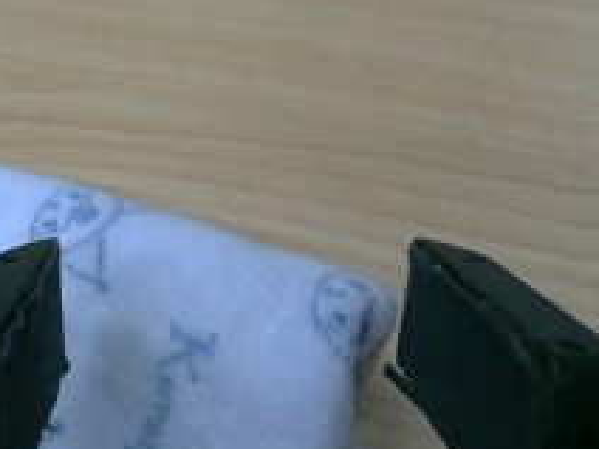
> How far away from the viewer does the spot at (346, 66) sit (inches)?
I'd say 7.5 inches.
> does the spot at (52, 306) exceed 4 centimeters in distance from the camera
Yes.
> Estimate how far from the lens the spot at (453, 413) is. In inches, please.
3.5 inches from the camera.
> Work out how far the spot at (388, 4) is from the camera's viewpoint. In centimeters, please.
Depth: 20.6 centimeters.
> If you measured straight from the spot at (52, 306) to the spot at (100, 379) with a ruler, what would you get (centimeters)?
Roughly 2.4 centimeters in a straight line.
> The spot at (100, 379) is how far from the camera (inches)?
Around 4.0 inches.
